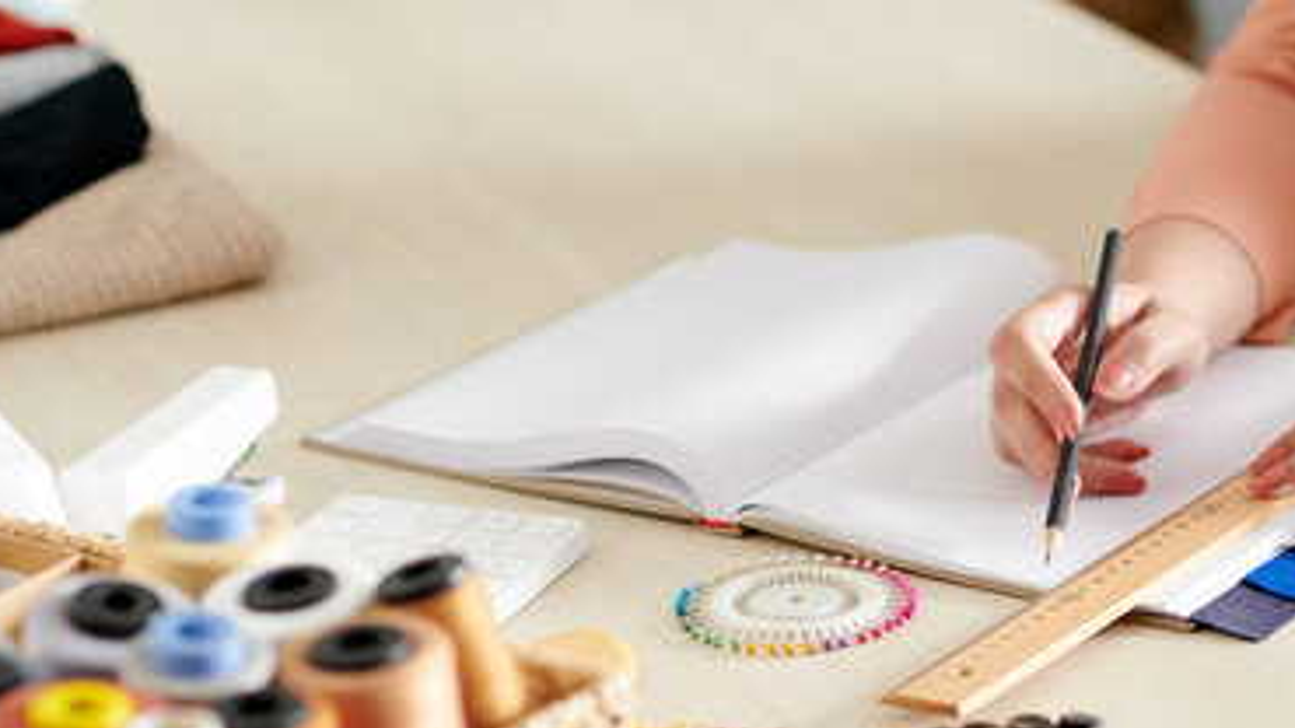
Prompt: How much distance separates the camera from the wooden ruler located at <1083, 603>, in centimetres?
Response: 143.7 centimetres

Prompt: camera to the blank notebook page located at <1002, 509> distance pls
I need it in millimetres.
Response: 1529 millimetres

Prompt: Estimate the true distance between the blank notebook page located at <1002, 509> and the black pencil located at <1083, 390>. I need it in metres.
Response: 0.065 metres

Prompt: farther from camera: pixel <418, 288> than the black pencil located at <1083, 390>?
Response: yep

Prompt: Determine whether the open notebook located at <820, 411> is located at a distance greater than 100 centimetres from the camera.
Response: yep

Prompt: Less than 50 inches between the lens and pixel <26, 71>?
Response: nope

